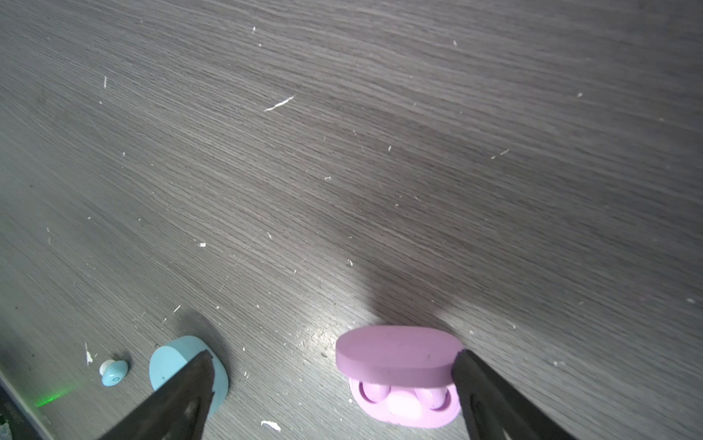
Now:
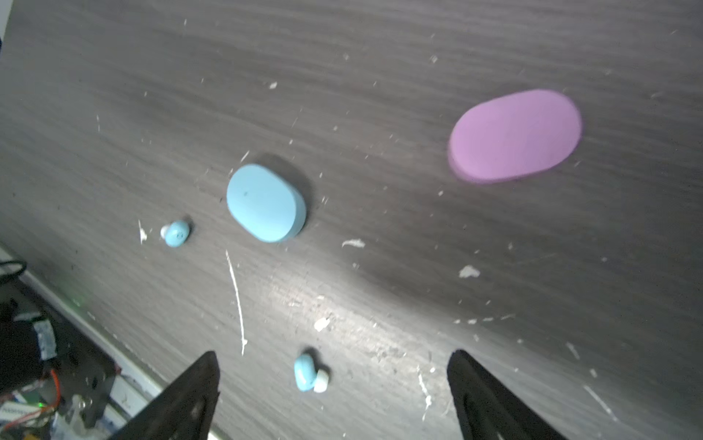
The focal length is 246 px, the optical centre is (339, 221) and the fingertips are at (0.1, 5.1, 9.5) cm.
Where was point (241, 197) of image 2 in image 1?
[161, 379]
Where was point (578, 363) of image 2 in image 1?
out of view
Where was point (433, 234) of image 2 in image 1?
[341, 438]
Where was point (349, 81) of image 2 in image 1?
[271, 261]
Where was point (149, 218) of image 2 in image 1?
[94, 343]
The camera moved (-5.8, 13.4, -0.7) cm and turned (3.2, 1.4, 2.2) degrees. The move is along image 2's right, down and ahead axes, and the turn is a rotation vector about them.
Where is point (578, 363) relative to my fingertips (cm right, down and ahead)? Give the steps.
Match in image 1: out of view, so can't triangulate
Estimated depth ~ 13.8 cm
Right of the camera ~ 13.5 cm
Down from the camera ~ 7.4 cm
Offset = (right, down, depth) - fingertips = (13.5, 7.4, 13.8) - (0.1, 5.1, 9.5) = (13.4, 2.3, 4.3) cm
If I closed now, would that point be between the fingertips? no
